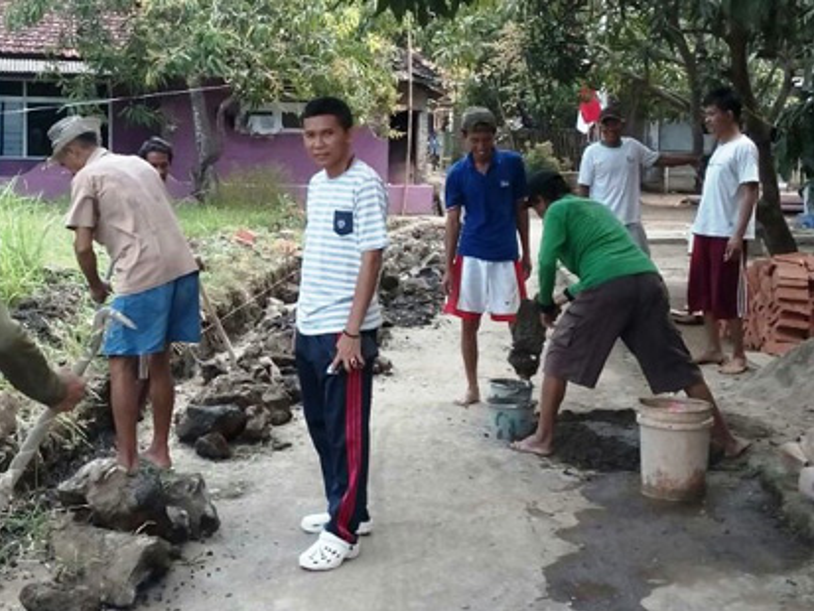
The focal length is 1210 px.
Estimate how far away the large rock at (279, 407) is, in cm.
742.8
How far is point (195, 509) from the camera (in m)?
5.36
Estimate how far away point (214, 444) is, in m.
6.62
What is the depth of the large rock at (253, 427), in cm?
694.5
